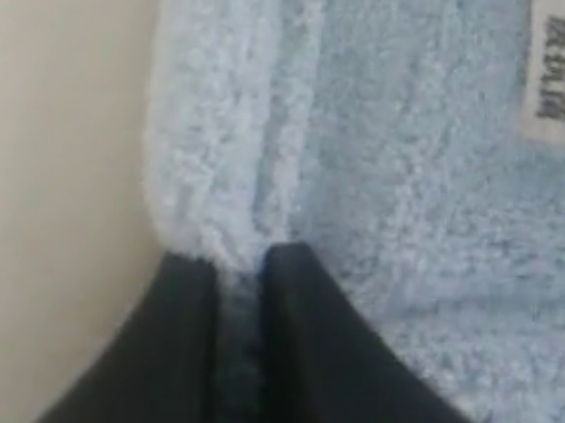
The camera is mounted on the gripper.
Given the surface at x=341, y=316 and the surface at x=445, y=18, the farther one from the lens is the surface at x=445, y=18.
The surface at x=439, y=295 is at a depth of 0.128 m.
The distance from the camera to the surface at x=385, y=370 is 0.088 m.
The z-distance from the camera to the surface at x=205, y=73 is 0.117 m.
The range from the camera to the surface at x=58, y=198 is 0.119 m.
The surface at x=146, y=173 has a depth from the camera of 0.119 m.
